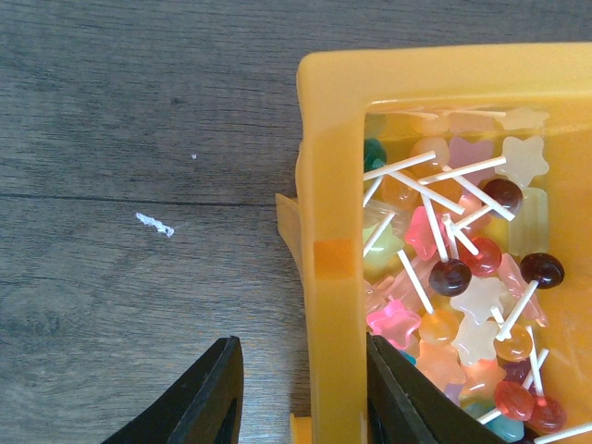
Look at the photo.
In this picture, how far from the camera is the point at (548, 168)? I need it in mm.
142mm.
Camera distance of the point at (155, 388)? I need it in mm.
142mm.
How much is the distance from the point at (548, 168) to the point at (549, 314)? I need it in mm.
60mm.
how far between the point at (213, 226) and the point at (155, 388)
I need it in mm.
69mm.
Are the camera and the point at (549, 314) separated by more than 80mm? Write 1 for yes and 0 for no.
1
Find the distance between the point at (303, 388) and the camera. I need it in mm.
149mm.
